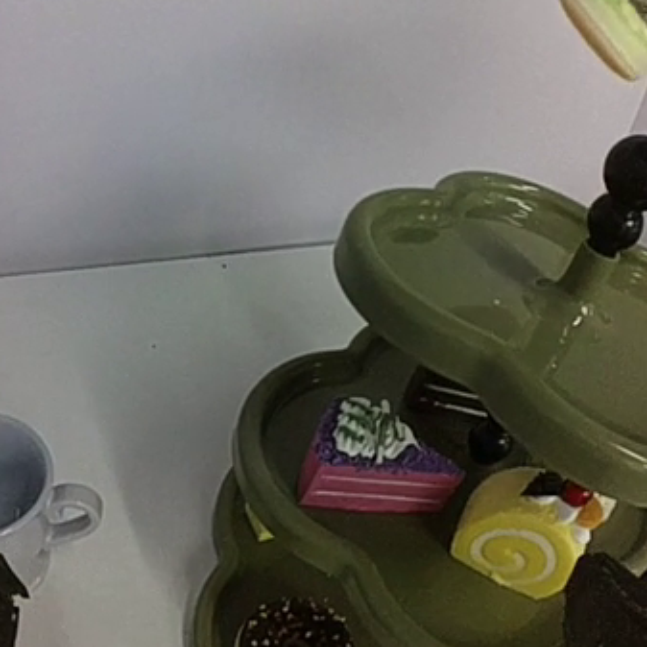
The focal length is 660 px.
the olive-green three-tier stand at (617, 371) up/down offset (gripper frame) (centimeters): down 5
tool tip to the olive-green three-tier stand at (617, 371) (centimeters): 18
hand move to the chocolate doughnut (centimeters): right 0, down 24 and forward 14
